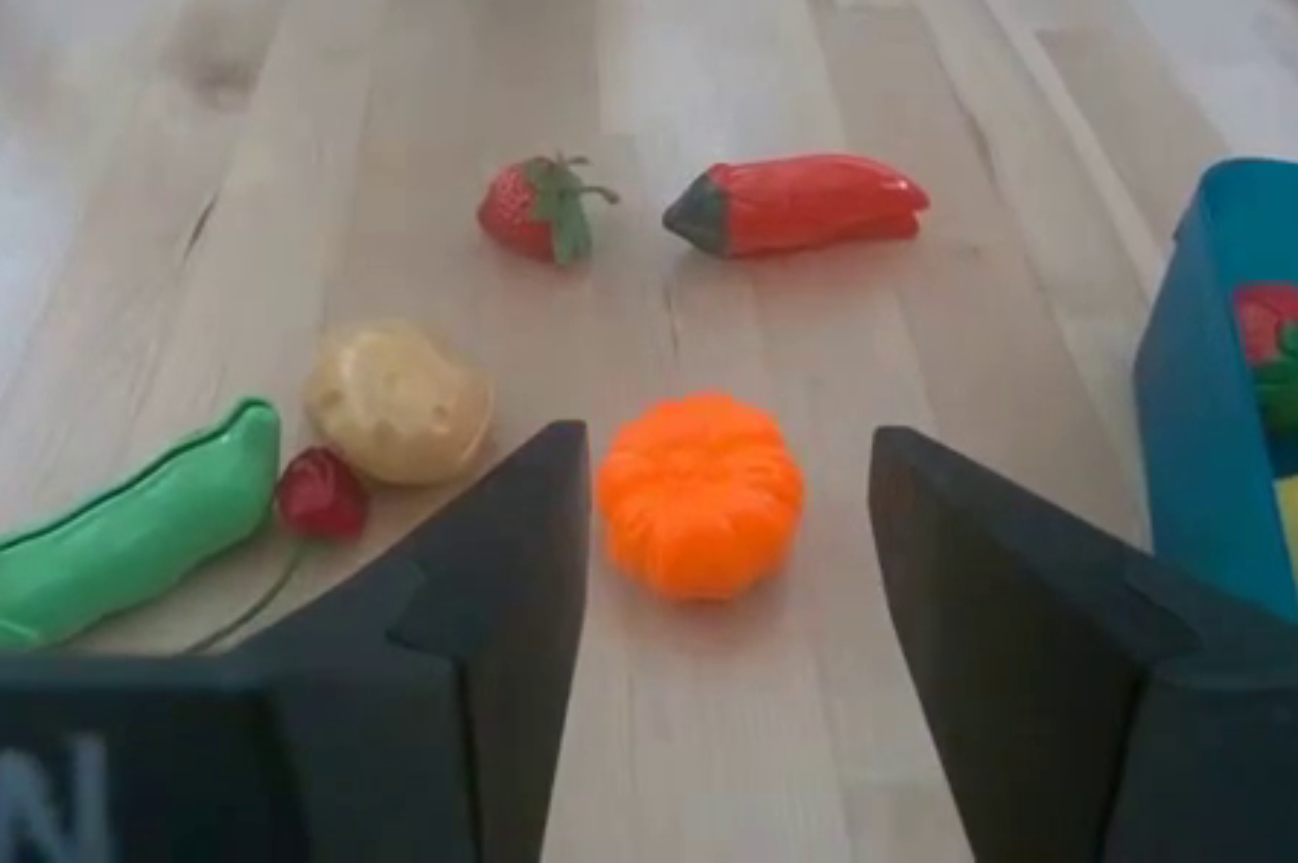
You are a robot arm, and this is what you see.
Operator: Taking the pea pod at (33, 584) as reference, does the potato lie to the right or left of it in the picture?
Robot: Right.
Operator: Does the potato measure under 13 cm across?
Robot: Yes.
Operator: To be placed on the pea pod, does the potato have to go down or up in the frame?
Robot: Down.
